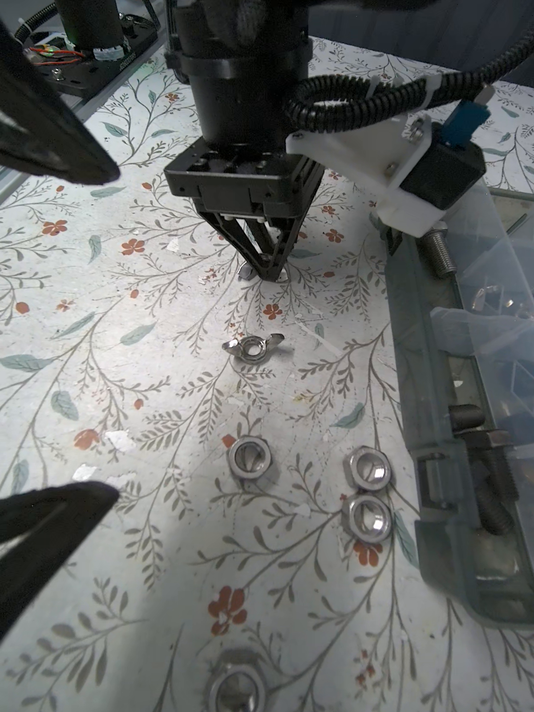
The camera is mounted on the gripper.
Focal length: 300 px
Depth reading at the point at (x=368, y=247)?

28 centimetres

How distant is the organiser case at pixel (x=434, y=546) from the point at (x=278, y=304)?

18 centimetres

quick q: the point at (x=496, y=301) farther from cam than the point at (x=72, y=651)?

yep

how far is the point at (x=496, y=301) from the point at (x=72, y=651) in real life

30 centimetres

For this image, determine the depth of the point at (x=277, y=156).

15 centimetres

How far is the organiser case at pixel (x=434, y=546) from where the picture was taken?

16 centimetres

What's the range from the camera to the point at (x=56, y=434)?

19 centimetres

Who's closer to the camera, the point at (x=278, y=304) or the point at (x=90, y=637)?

the point at (x=90, y=637)

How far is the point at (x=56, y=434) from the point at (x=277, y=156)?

20 centimetres

